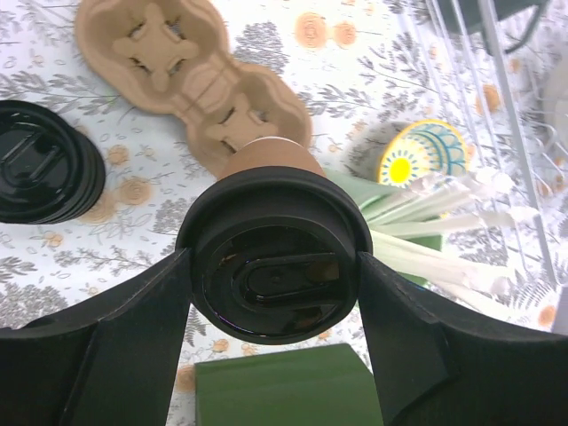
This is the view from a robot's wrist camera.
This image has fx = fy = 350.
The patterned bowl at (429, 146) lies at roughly 42.1 centimeters from the camera.
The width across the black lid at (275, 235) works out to 7.6 centimeters.
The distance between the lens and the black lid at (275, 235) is 13.7 centimeters.
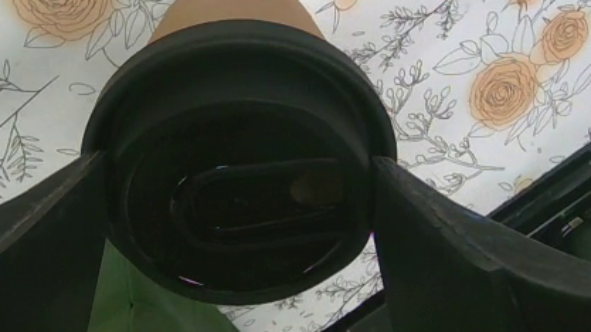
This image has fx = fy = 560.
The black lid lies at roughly 13.3 centimeters from the camera.
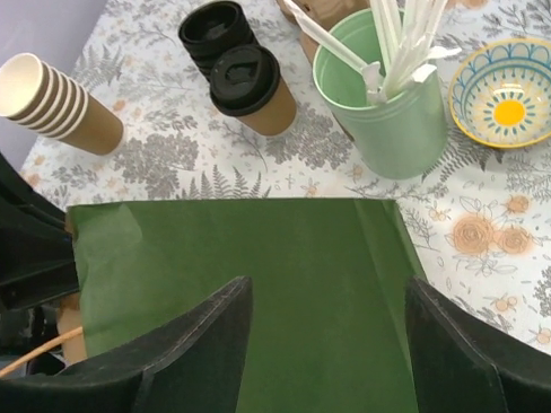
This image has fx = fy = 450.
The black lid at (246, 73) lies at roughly 49.4 centimeters from the camera.
